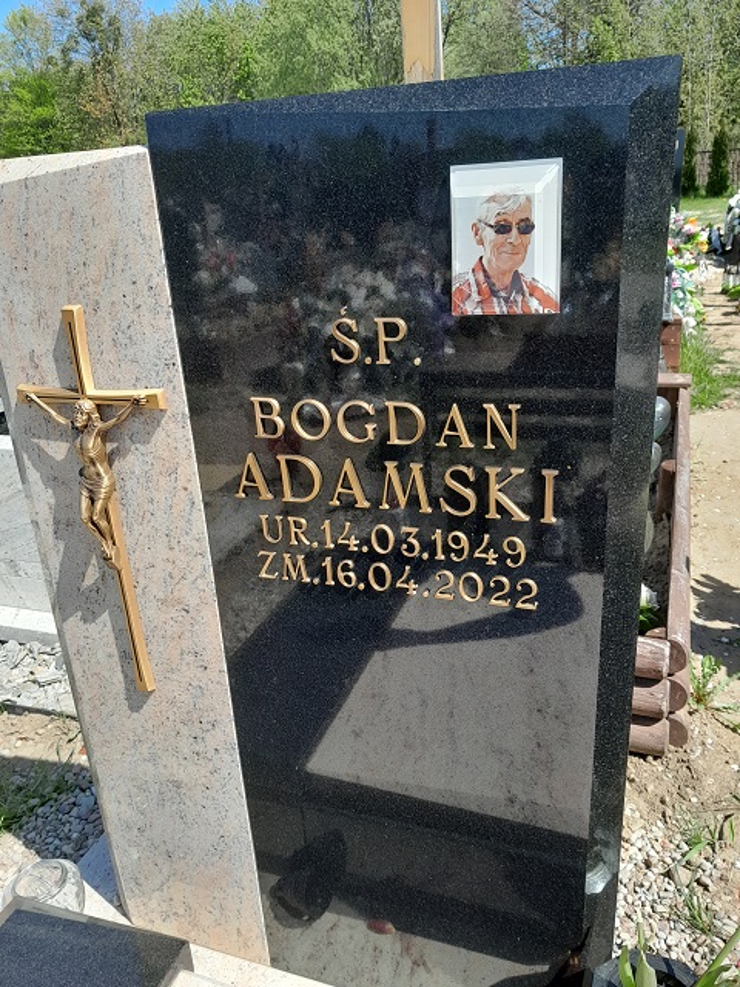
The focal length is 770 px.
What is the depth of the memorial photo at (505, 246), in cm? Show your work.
Edges: (505, 162), (505, 314)
Real size ≈ 12.3 cm
Apparent size = 314 − 162 = 152 px
Distance = focal length × real size / apparent size = 770 × 12.3 / 152 = 62.3 cm
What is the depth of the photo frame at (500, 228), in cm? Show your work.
Edges: (505, 162), (505, 314)
Real size ≈ 12.3 cm
Apparent size = 314 − 162 = 152 px
Distance = focal length × real size / apparent size = 770 × 12.3 / 152 = 62.3 cm
